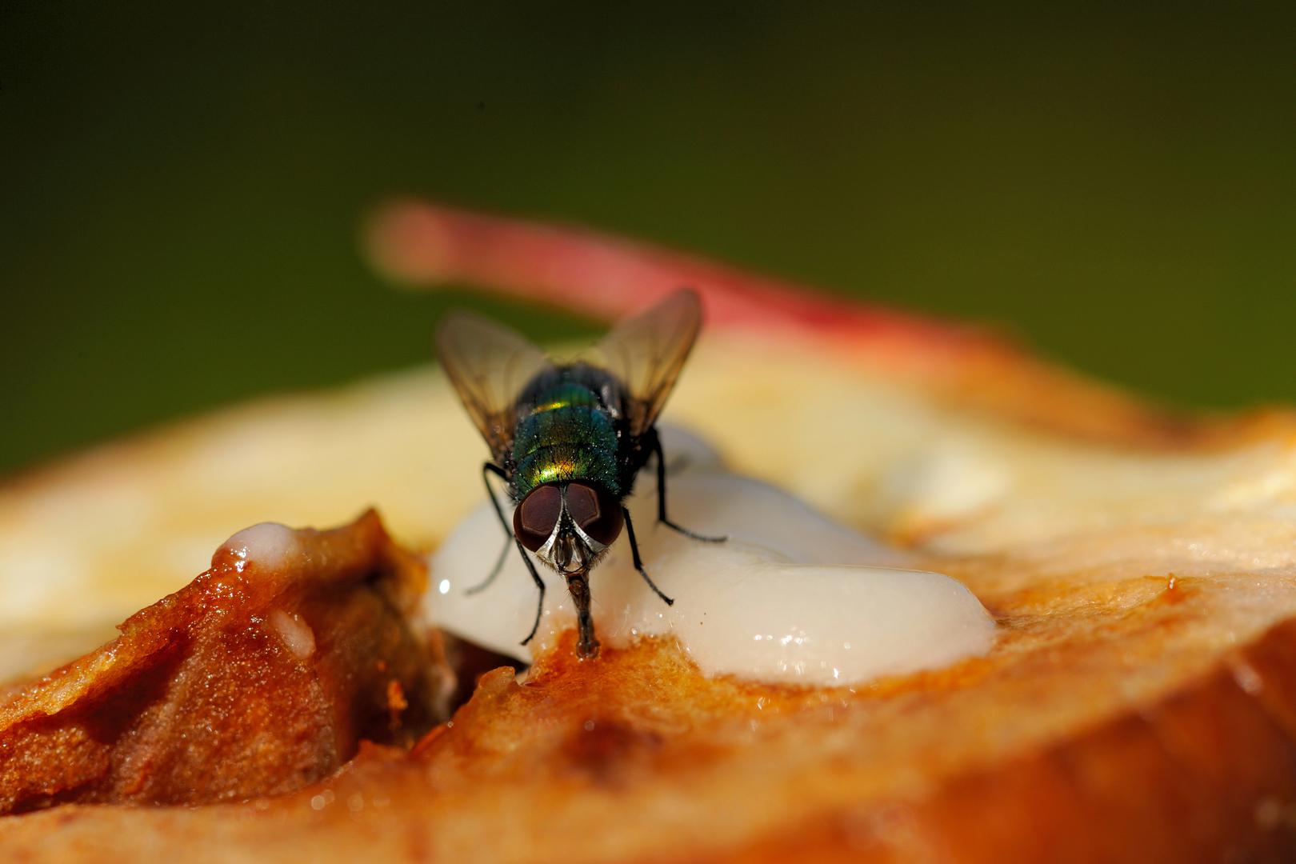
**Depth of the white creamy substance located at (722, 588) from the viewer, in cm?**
4.8 centimetres

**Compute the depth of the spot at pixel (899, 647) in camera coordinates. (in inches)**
1.8 inches

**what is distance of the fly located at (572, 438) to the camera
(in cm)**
5.4 centimetres

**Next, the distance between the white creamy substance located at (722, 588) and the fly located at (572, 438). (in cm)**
0.8 centimetres

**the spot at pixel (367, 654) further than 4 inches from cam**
no

